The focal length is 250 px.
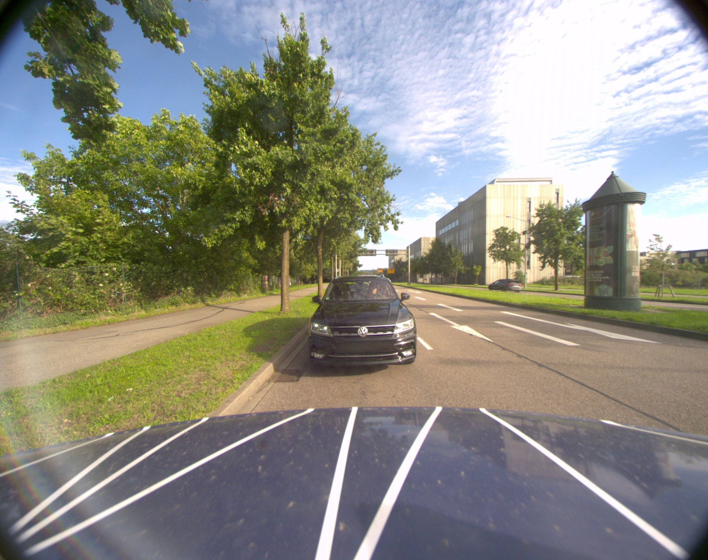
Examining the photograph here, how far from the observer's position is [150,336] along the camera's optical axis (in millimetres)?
6831

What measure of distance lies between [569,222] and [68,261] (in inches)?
1543

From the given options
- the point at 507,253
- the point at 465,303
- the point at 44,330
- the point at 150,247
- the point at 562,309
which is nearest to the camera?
the point at 44,330

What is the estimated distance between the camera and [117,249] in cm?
1079

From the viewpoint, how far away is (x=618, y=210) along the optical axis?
9.15m

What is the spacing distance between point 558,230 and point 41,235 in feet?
124

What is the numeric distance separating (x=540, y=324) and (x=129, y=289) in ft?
46.8

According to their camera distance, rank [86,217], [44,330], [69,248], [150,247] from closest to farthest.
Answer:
[44,330] < [69,248] < [86,217] < [150,247]

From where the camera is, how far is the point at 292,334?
7.10 m

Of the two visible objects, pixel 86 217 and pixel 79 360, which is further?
pixel 86 217

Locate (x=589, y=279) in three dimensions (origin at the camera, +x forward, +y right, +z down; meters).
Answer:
(10.06, 9.47, -0.14)

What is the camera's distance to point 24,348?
17.7 ft

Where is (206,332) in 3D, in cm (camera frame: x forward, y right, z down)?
(762, -456, 151)

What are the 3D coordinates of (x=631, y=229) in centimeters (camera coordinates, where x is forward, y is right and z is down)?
(905, 1005, -193)

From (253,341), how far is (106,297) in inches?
230

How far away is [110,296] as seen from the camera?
8.23 m

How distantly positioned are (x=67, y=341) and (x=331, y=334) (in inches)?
277

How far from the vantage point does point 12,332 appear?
5.73 m

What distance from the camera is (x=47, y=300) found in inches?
252

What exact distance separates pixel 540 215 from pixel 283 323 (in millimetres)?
32840

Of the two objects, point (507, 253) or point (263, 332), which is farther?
point (507, 253)

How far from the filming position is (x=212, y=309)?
12.2 metres
